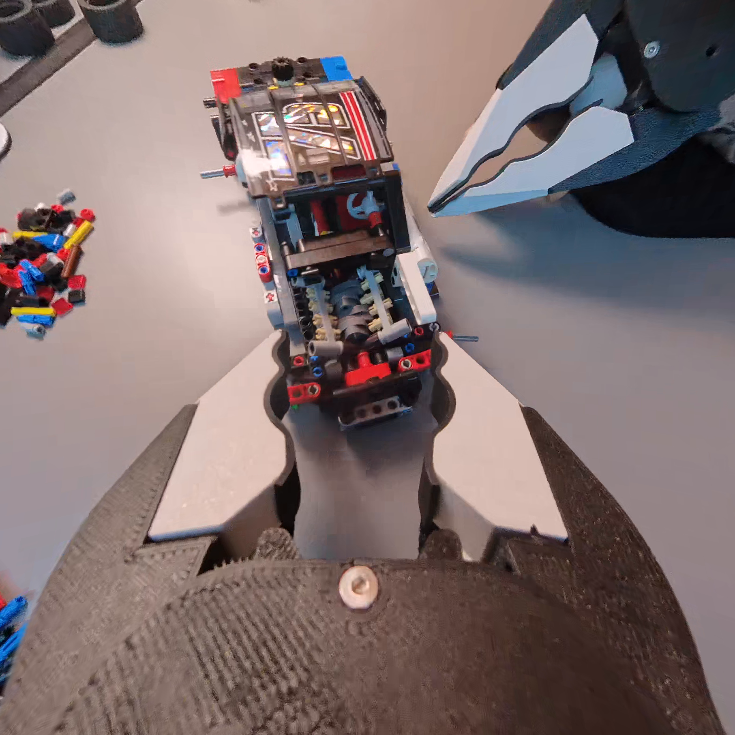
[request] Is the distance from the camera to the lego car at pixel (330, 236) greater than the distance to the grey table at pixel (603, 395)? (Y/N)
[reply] N
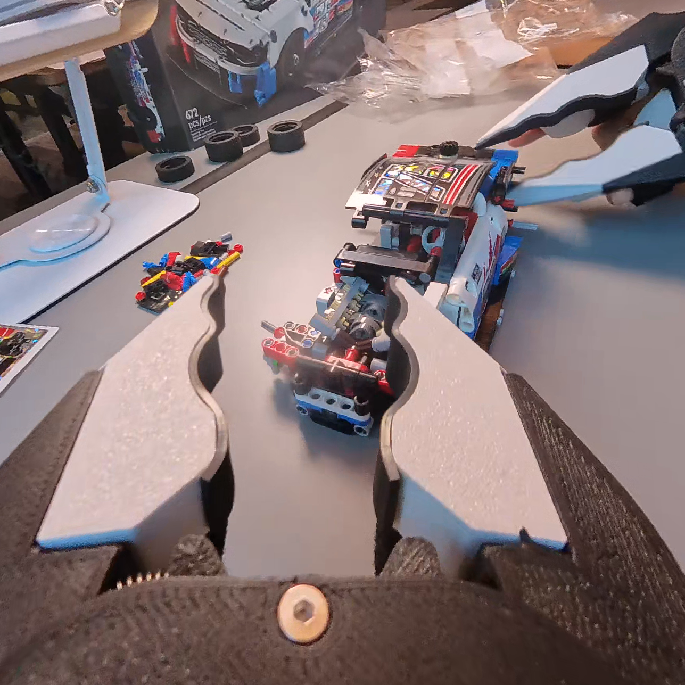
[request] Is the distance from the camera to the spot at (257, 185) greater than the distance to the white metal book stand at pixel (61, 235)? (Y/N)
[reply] Y
